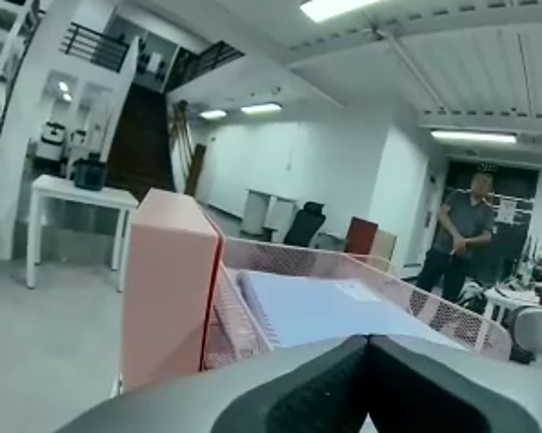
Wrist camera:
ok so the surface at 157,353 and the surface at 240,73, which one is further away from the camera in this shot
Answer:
The surface at 240,73.
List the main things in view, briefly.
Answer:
gripper, pink mesh organizer, notebook, white table, stairs, office chair, person, ceiling lights
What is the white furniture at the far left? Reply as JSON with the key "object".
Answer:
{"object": "table"}
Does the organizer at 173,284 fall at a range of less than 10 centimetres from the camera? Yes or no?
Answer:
No.
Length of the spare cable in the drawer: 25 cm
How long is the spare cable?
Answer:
25 cm
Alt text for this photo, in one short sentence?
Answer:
A robot gripper's view of a pink mesh organizer in a white-walled room, with a person standing in the background.
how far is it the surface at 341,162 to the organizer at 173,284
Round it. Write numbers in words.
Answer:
Three hundred ninety-six centimetres.
